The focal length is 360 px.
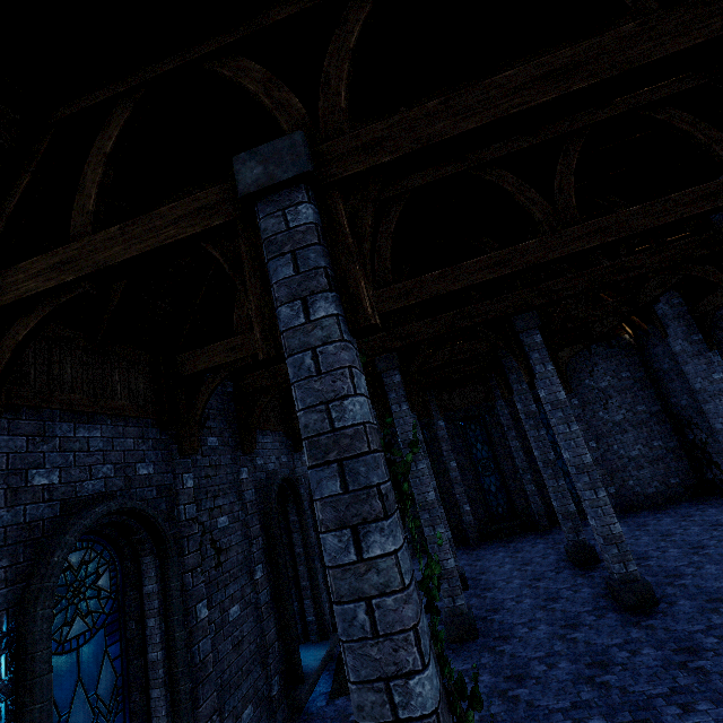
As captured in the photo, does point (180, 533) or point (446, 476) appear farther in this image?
point (446, 476)

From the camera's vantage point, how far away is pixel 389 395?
33.7ft

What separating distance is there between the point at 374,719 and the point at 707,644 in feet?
26.7

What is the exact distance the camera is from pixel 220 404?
7805 mm

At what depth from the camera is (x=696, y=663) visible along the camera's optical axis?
19.9 ft

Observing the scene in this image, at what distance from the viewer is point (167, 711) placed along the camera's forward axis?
4523mm

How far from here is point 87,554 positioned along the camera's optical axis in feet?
15.1

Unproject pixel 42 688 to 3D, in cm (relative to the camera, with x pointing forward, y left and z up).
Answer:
(323, 285, -292)

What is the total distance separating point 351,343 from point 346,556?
1.39 metres

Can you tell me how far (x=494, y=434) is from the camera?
17.0 m

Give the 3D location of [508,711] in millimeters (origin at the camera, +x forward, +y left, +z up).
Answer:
(6062, -2472, -5864)

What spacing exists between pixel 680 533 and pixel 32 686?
15.7m

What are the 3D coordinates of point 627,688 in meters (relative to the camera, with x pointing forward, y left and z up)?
(5.90, -4.34, -5.34)

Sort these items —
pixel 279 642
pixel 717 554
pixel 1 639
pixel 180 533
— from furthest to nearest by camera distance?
pixel 717 554 → pixel 279 642 → pixel 180 533 → pixel 1 639

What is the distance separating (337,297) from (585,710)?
7634 mm

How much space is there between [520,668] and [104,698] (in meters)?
7.04

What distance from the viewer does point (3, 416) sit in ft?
12.4

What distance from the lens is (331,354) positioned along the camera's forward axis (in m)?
2.51

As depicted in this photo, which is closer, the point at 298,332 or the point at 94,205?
the point at 298,332

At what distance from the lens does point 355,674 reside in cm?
204

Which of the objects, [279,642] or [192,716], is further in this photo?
[279,642]

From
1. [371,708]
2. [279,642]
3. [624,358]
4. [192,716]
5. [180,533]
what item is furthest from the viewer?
[624,358]

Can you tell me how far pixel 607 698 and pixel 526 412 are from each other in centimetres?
765
